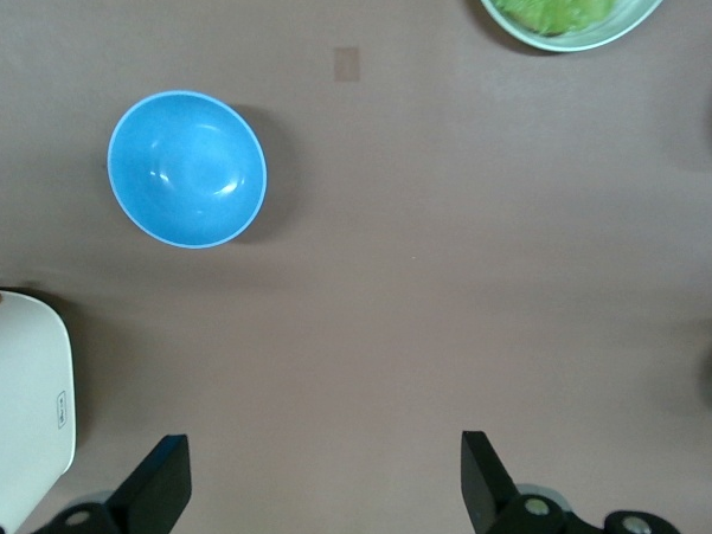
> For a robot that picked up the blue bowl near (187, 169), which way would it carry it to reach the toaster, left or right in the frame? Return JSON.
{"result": "left"}
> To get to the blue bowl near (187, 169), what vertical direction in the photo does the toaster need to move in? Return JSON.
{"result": "up"}
